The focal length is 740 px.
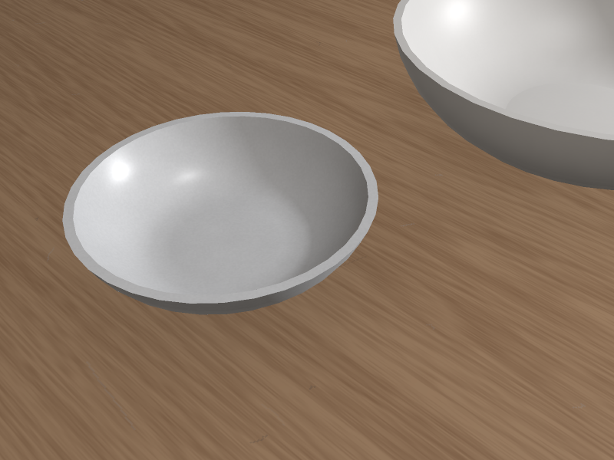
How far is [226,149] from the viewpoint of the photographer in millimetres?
260

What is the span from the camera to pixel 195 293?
8.59 inches

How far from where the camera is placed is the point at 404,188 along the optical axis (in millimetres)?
263

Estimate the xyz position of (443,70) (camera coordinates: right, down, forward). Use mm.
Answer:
(55, -64, 296)

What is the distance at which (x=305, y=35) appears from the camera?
1.180 feet

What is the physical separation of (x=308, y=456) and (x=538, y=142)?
0.113m

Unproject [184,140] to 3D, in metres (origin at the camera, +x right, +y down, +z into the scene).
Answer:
(-0.042, -0.031, 0.257)

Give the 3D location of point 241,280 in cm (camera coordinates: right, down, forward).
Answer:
(-2.0, 1.5, 22.2)

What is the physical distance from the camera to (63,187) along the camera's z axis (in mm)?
268

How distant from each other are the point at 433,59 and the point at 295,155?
79 mm

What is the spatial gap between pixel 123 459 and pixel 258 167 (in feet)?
0.373

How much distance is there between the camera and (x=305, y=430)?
0.186m

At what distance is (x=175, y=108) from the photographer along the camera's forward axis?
1.014 feet

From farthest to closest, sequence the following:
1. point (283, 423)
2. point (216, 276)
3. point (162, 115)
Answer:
point (162, 115) > point (216, 276) > point (283, 423)

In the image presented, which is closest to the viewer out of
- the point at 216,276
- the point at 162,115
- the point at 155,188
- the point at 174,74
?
the point at 216,276

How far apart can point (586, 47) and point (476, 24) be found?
5.0cm

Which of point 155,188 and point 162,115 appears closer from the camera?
point 155,188

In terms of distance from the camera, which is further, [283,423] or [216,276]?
[216,276]

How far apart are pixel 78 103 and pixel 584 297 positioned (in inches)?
8.48

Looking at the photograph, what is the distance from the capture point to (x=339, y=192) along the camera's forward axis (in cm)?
24.0

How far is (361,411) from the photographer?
19.0 centimetres

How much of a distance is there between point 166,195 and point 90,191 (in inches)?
1.11

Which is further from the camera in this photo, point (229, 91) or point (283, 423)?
point (229, 91)
